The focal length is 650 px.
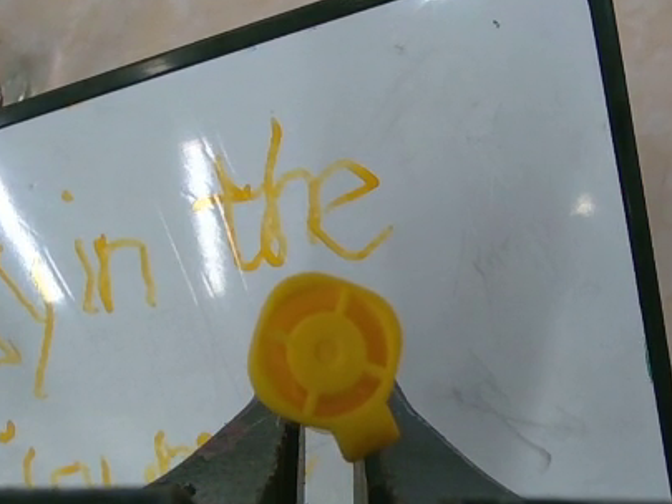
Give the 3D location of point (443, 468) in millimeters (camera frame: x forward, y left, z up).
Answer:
(81, -14, -27)

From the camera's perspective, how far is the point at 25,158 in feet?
0.654

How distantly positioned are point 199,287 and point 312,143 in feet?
0.191

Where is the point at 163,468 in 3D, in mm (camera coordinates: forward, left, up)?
(228, 61, -77)

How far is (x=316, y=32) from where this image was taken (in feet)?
0.574

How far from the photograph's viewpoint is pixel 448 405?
0.660 ft

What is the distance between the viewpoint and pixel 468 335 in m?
0.193

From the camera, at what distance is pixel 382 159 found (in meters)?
0.182

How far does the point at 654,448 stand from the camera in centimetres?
19.3

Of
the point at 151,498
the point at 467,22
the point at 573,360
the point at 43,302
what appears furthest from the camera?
the point at 43,302

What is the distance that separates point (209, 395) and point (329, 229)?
0.072 meters

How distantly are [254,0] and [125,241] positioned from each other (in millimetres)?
243

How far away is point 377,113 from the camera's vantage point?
0.178 metres

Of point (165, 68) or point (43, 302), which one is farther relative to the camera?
point (43, 302)

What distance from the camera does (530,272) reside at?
0.603 feet

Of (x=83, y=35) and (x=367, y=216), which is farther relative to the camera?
(x=83, y=35)

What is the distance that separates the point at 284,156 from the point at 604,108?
0.285 ft

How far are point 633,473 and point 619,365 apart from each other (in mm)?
38

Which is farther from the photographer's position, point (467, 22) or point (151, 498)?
point (467, 22)

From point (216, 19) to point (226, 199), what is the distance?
24.7 centimetres

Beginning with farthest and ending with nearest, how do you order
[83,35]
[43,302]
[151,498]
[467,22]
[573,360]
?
[83,35] > [43,302] > [573,360] > [467,22] > [151,498]

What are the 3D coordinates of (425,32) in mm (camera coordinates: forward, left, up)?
(170, -23, 57)

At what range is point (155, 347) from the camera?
0.213 metres
